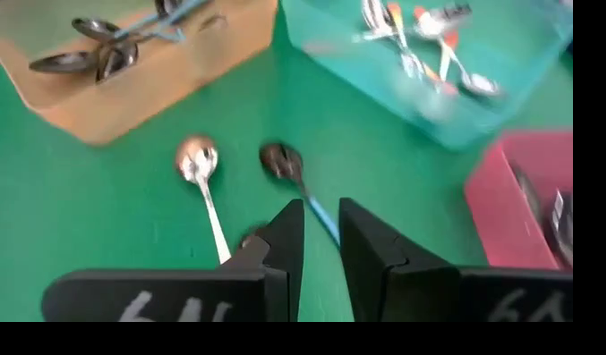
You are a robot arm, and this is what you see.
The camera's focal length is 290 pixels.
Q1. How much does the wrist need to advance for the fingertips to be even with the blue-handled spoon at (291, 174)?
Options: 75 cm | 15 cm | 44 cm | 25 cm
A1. 15 cm

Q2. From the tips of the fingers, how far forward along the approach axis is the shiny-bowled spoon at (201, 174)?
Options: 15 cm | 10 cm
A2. 15 cm

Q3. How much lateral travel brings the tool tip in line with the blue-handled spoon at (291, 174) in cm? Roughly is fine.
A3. 1 cm left

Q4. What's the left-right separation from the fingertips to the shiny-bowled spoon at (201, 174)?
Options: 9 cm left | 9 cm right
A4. 9 cm left

